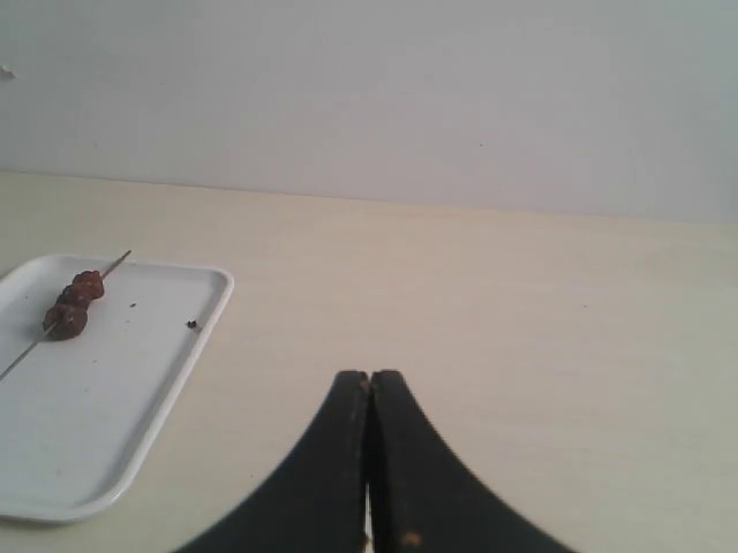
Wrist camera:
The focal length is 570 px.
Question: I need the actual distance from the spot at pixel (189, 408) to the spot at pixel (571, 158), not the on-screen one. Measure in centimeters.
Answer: About 48.5 centimetres

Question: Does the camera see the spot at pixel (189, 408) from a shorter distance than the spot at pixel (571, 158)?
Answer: Yes

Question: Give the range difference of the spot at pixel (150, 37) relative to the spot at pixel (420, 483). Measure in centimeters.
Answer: About 52.4 centimetres

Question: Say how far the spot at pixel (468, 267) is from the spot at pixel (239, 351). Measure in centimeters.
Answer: About 24.5 centimetres

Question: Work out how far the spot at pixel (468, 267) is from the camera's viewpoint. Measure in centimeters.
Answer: About 56.3 centimetres

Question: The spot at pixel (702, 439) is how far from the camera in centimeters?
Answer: About 38.5 centimetres

